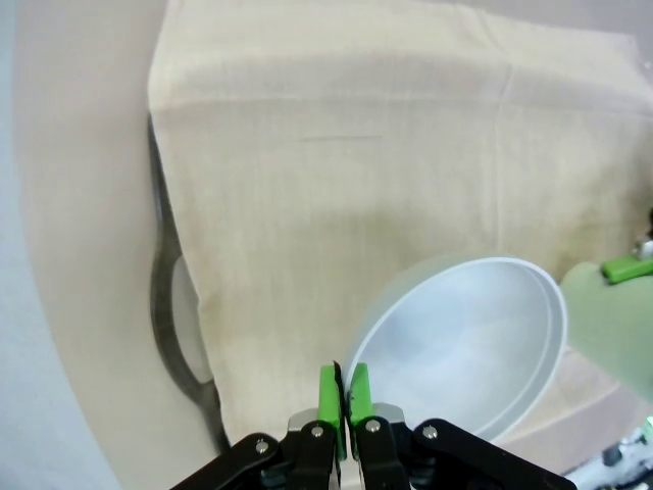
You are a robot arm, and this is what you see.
extra camera distance the beige cloth mat at (337, 184) compared to the spot at (460, 399): 2.1 in.
farthest of the spot at (494, 222) and the spot at (98, 103): The spot at (494, 222).
the spot at (134, 61) distance to camera: 6.7 in.
3D dist the spot at (494, 222) to the beige cloth mat at (337, 184): 4.8 in.
the spot at (228, 125) ↔ the spot at (98, 103) distance: 3.1 in.
